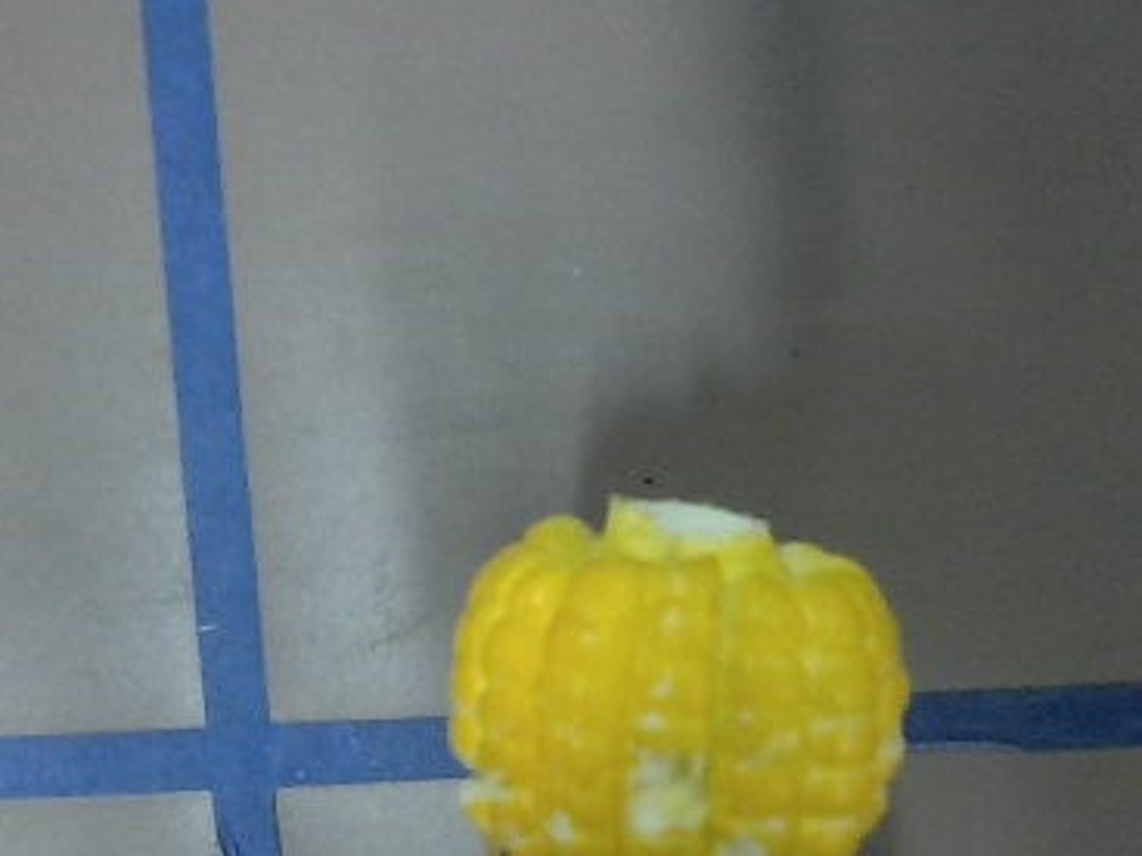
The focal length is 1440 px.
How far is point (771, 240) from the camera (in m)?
0.22
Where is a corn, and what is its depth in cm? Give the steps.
Pixel: (678, 683)
Edge pixels: (472, 821), (859, 840)
Apparent size = sqrt((859 - 472)^2 + (840 - 821)^2) = 387 px
True size ≈ 3.9 cm
Distance = focal length * true size / apparent size = 1440 * 3.9 / 387 = 14.5 cm
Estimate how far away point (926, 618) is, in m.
0.22
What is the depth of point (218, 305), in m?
0.22
